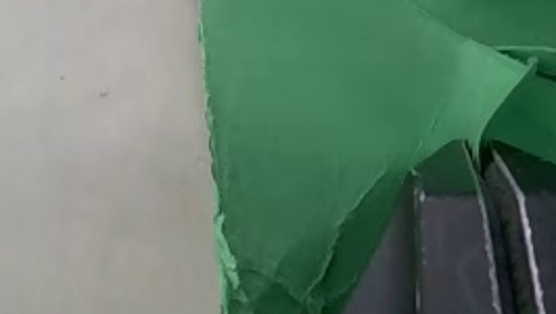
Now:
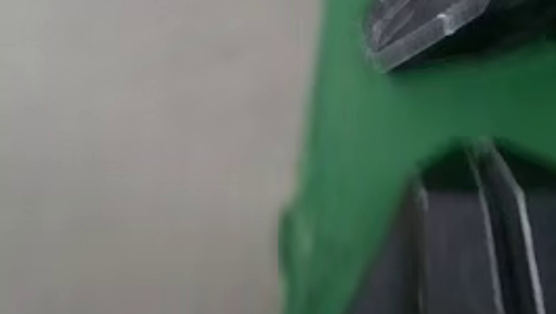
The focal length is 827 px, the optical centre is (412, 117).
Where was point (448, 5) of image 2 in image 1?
moved
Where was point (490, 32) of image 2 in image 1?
moved
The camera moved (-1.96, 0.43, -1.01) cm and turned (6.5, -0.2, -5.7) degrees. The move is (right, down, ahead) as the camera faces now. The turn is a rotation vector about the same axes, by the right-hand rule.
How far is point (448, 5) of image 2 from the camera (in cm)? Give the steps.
Same point in image 1: it moved, so can't triangulate
Depth ≈ 10.1 cm
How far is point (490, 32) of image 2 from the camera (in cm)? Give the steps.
Same point in image 1: it moved, so can't triangulate
Depth ≈ 10.1 cm
